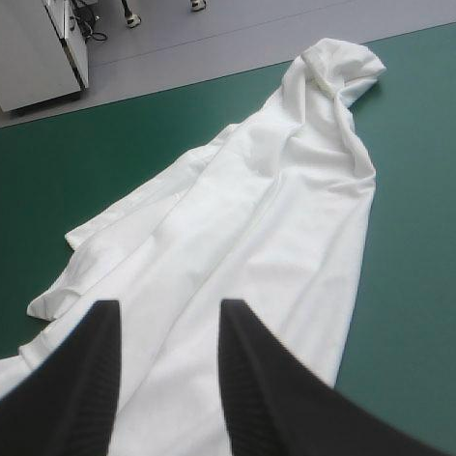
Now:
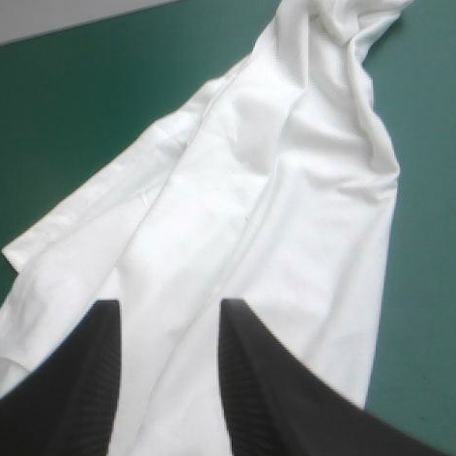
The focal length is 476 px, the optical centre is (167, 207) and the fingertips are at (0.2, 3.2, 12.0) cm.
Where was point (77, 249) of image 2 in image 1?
[122, 229]
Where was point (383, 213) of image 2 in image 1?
[363, 202]
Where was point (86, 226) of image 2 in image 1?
[130, 216]
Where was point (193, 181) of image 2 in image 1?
[215, 181]
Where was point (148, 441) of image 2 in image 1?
[167, 358]
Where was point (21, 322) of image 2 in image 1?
[76, 272]
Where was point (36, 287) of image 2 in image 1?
[88, 253]
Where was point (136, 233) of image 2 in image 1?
[168, 211]
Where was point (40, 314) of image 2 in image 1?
[91, 265]
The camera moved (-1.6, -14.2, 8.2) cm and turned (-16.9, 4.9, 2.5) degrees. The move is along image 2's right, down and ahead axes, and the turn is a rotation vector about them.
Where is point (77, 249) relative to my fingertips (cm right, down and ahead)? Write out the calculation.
Same point in image 1: (122, 229)
Lens distortion: small
Corrected for the turn = (122, 229) rotated by (16.9, -4.9, -2.5) degrees = (76, 88)
Parallax in y = 88 − 249 = -161 px
Pixels from centre = 88 − 207 = -119 px
Depth = (focal length × move down − pixels from centre × move ahead) / parallax = (476 × (-14.2) − (-119) × 8.2) / (-161) = (-6759.2 − (-975.8)) / (-161) = -5783.4 / (-161) = 35.9 cm
Right of the camera = (x − centre x) × depth / focal length = (77 − 167) × 35.9 / 476 = -6.8 cm
Down from the camera = (y − centre y) × depth / focal length = (249 − 207) × 35.9 / 476 = 3.2 cm
From the fingertips = (right, down, depth) − fingertips = (-6.8, 3.2, 35.9) − (0.2, 3.2, 12.0) = (-7.0, 0.0, 23.9) cm
Between the fingers? no
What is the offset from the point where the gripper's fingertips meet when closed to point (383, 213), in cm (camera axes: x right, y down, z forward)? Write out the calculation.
Same point in image 1: (363, 202)
Lens distortion: small
Corrected for the turn = (363, 202) rotated by (16.9, -4.9, -2.5) degrees = (322, 51)
Parallax in y = 51 − 213 = -162 px
Pixels from centre = 51 − 207 = -156 px
Depth = (focal length × move down − pixels from centre × move ahead) / parallax = (476 × (-14.2) − (-156) × 8.2) / (-162) = (-6759.2 − (-1279.2)) / (-162) = -5480 / (-162) = 33.8 cm
Right of the camera ≈ 15.1 cm
Down from the camera ≈ 0.4 cm
From the fingertips = (right, down, depth) − fingertips = (15.1, 0.4, 33.8) − (0.2, 3.2, 12.0) = (14.9, -2.8, 21.8) cm
Between the fingers? no
